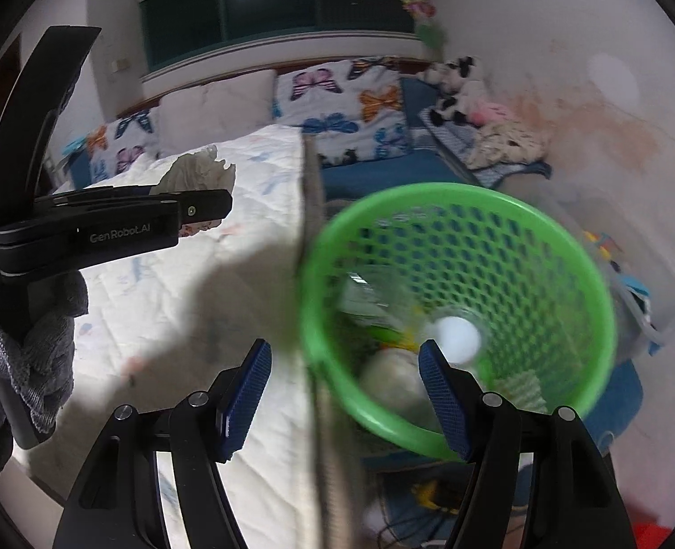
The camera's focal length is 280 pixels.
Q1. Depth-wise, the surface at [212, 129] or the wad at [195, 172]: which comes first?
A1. The wad at [195, 172] is closest.

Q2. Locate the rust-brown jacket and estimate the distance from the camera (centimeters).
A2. No rust-brown jacket in view, so I can't say.

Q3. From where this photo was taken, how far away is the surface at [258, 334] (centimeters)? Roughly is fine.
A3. Depth: 20 centimeters.

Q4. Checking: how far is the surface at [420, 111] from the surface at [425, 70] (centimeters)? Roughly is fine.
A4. That's roughly 26 centimeters.

